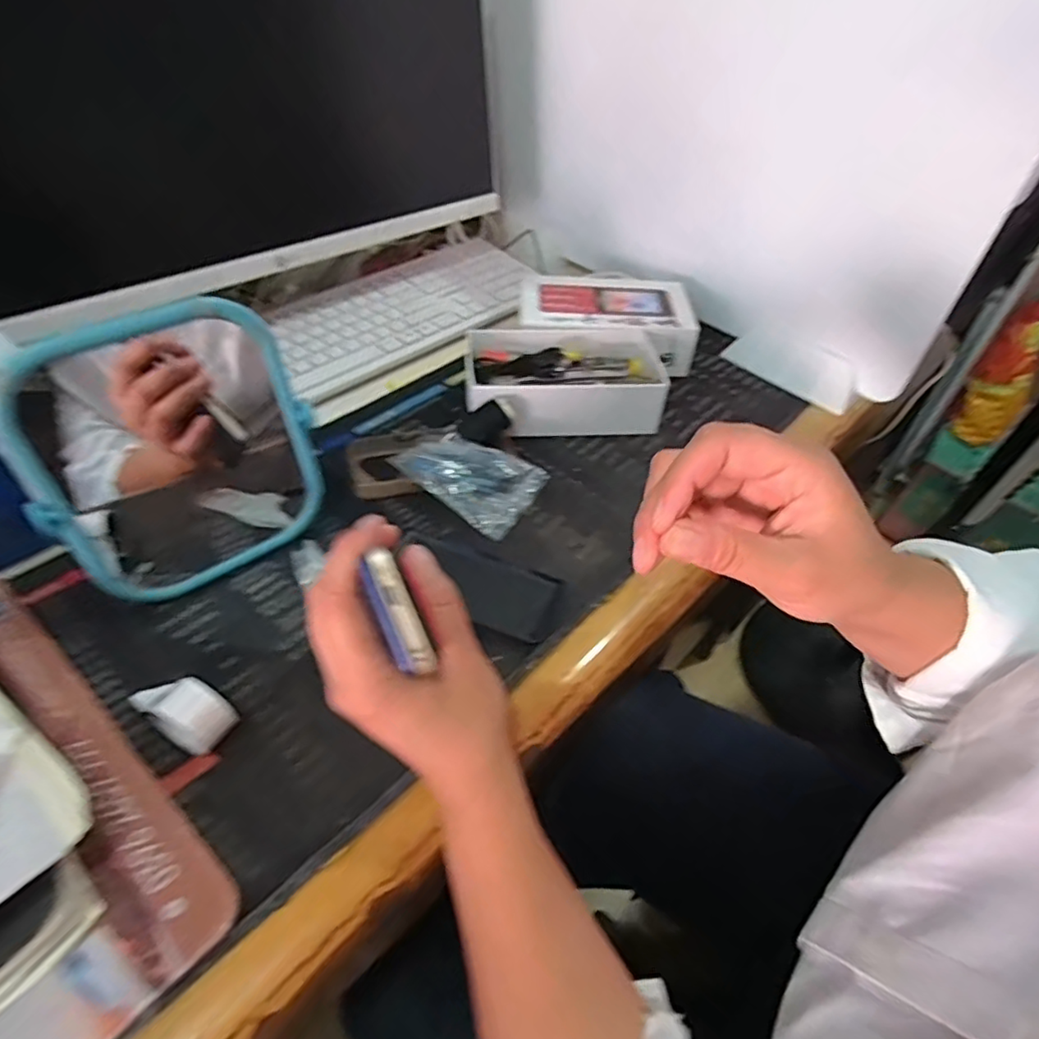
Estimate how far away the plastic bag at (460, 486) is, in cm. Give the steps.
Opposite edges: (405, 449), (511, 530)
True size ≈ 10.5 cm
Apparent size = sqrt((511 - 405)^2 + (530 - 449)^2) = 133 px
Focal length ≈ 610 px
Depth = focal length * true size / apparent size = 610 * 10.5 / 133 = 48.2 cm
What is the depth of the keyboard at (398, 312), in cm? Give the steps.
Opposite edges: (288, 371), (524, 264)
True size ≈ 28.2 cm
Apparent size = sqrt((524 - 288)^2 + (371 - 264)^2) = 259 px
Depth = focal length * true size / apparent size = 610 * 28.2 / 259 = 66.4 cm
